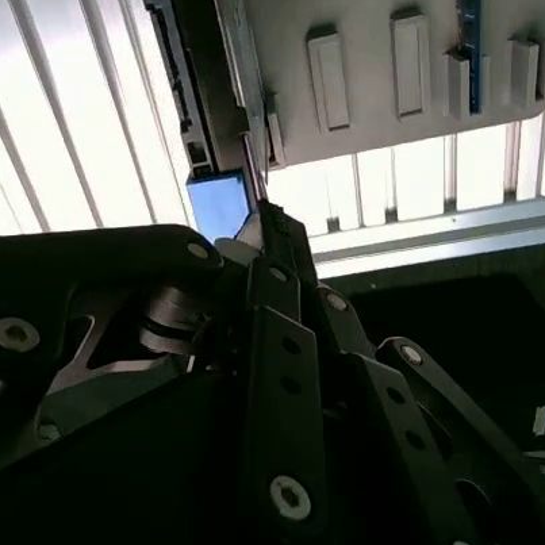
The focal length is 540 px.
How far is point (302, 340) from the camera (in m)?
0.10
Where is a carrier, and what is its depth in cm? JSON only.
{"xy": [217, 203], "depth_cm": 19.3}
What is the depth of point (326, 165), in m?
0.35
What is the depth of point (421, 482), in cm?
7.7
